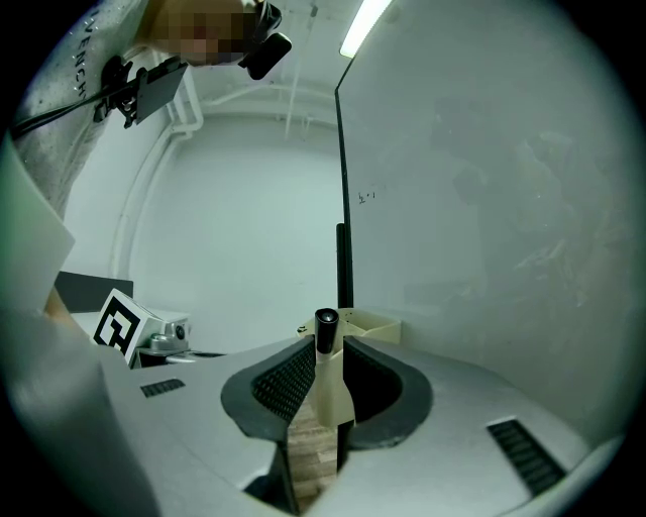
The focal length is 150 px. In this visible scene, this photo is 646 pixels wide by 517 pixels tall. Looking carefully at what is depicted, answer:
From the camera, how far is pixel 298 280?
4.765 feet

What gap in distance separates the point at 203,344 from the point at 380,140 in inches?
73.80

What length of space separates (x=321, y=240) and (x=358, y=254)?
4.301 ft

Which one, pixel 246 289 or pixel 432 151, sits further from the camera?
pixel 246 289

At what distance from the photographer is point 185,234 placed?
1.183m

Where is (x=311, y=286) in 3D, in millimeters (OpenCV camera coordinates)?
(-132, 267, 1480)

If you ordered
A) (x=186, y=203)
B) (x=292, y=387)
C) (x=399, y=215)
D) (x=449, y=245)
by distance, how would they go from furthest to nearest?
1. (x=186, y=203)
2. (x=399, y=215)
3. (x=449, y=245)
4. (x=292, y=387)

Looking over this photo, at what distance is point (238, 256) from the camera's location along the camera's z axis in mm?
1322

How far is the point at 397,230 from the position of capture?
7.03 inches

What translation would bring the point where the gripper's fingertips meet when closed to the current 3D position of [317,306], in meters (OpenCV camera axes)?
(-0.067, 0.417, 1.369)

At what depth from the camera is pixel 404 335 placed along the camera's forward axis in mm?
156

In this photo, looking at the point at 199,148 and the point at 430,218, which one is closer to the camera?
the point at 430,218

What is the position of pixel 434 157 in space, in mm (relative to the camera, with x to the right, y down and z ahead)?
(116, -108, 124)

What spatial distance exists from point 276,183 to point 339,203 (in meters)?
0.725

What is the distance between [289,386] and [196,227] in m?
1.732

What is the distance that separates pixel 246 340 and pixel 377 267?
153.7cm

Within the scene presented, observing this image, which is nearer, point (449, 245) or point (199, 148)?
point (449, 245)

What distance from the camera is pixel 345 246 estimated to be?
292 mm

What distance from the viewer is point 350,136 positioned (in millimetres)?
290

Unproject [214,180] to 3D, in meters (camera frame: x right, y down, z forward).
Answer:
(-1.162, -0.831, 1.302)

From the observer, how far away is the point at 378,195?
0.698ft

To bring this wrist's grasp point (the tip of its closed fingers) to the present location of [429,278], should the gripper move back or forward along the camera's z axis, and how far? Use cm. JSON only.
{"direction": "forward", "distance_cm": 2.9}

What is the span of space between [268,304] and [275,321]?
0.176m

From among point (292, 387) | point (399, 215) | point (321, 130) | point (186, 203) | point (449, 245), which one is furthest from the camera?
point (321, 130)

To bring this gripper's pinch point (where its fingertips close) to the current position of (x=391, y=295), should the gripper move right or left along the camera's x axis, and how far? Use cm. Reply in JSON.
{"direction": "right", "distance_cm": 9.1}

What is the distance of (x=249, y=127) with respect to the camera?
1.445 m

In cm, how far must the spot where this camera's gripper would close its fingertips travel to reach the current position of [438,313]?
11.6
